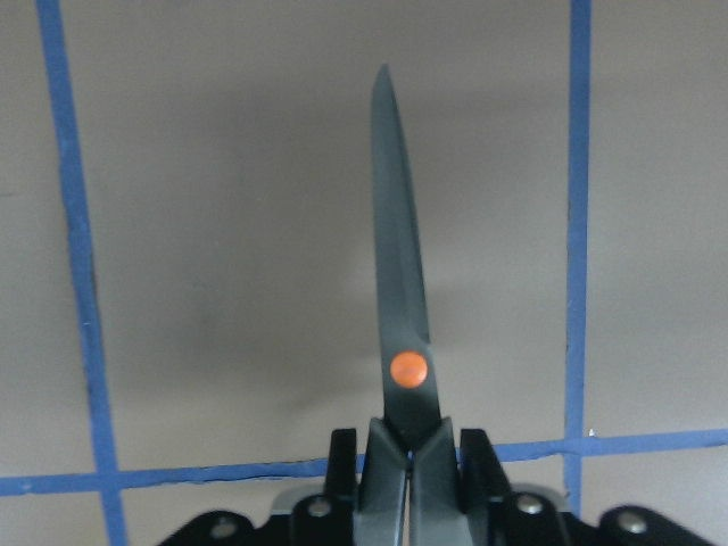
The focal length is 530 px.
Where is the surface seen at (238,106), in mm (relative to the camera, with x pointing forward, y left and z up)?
(239, 59, 75)

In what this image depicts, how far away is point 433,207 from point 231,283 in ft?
0.338

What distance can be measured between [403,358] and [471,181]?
0.429ft

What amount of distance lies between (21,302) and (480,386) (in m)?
0.224

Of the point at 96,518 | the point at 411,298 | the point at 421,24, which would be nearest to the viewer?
the point at 411,298

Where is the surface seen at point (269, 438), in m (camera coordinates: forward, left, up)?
(0.262, 0.050, -0.083)

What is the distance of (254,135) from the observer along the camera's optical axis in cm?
24.1

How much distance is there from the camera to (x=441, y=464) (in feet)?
0.472

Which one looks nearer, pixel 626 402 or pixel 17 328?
pixel 17 328

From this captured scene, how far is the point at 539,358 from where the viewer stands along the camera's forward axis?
26.5 centimetres

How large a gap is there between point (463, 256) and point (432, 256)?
0.015m

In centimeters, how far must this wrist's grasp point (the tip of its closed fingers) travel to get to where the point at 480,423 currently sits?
11.8

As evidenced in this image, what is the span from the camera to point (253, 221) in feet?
0.810

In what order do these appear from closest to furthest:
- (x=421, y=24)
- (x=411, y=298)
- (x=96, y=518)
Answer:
(x=411, y=298) < (x=421, y=24) < (x=96, y=518)

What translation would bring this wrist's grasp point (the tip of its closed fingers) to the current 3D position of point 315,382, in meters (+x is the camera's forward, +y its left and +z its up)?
(0.100, 0.038, 0.004)

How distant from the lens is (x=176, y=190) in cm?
24.3

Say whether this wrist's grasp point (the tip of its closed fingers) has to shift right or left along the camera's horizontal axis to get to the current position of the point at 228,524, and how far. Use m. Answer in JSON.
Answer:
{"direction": "left", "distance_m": 0.040}

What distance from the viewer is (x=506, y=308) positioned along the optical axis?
0.260m

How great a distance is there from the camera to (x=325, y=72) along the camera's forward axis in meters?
0.240

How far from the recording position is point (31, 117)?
0.768 feet

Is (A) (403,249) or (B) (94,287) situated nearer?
(A) (403,249)

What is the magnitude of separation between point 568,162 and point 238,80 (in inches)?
6.27

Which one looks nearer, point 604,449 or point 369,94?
point 369,94

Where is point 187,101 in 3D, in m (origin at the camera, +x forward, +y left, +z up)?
(0.237, 0.082, 0.077)

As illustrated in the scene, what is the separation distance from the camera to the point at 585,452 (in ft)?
0.901

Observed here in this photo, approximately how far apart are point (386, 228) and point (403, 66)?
0.124 m

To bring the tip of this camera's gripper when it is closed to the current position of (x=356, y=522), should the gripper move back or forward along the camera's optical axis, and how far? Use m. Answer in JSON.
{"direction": "back", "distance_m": 0.020}
